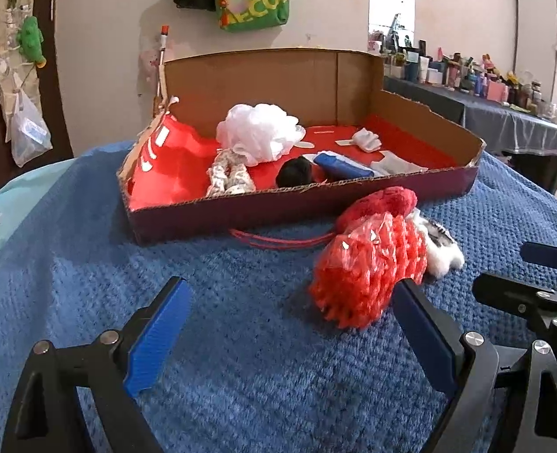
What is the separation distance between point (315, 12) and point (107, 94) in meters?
1.174

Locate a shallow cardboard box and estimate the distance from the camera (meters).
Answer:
(248, 211), 0.210 meters

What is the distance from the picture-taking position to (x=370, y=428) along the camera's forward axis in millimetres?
100

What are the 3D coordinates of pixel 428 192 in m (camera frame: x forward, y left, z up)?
(0.244, -0.152, 0.033)

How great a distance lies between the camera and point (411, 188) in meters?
0.232

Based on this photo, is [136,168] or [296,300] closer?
[296,300]

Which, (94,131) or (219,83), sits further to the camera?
(94,131)

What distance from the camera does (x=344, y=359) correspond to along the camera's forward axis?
0.135 m

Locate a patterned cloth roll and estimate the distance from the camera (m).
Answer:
[226, 178], 0.259 m

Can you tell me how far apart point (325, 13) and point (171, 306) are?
146.5 centimetres

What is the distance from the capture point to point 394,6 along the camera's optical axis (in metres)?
1.018

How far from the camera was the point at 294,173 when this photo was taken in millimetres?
250

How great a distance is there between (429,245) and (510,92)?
5.798ft

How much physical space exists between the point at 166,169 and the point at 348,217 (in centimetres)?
19.8

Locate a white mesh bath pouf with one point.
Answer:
(260, 132)

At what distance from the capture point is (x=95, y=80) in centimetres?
105.7

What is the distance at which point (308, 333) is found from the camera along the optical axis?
0.151 m

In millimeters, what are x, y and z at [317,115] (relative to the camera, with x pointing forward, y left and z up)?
(436, -66, 190)

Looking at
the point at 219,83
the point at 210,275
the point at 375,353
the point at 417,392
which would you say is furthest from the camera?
the point at 219,83

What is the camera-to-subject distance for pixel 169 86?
1.166ft
